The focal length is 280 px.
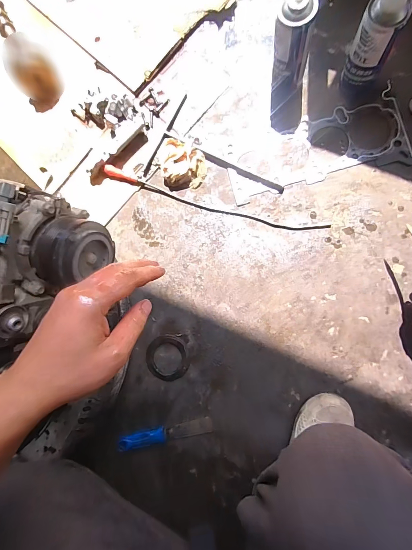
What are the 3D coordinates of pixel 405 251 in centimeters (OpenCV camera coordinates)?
(38.9, -4.6, 54.9)

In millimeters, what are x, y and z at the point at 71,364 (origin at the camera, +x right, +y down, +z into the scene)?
(-103, 69, 216)

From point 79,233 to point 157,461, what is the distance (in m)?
0.523

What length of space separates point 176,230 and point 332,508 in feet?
1.771

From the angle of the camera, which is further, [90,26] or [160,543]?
[90,26]

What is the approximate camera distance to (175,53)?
655 millimetres

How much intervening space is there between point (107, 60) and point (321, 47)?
0.488 m

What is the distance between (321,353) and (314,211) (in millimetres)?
290

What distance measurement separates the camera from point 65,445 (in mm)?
514

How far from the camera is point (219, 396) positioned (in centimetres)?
59.5

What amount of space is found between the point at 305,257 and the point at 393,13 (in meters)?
0.398

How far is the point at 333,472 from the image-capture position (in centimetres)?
18.9

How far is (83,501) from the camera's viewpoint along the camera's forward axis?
0.343 meters

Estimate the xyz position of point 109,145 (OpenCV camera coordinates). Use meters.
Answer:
(-0.225, -0.301, 0.656)

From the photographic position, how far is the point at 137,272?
0.260m

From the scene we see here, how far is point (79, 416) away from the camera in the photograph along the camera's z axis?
510mm

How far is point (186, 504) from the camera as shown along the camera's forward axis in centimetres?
60.3

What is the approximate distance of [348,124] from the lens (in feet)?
1.900

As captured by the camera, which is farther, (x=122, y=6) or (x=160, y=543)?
(x=122, y=6)

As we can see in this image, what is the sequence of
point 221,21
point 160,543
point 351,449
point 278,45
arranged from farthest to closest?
point 221,21 > point 278,45 > point 160,543 > point 351,449

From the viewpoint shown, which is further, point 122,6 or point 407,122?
point 122,6

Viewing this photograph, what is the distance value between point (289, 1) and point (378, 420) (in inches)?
29.32

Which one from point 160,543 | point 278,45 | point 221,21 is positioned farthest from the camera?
point 221,21
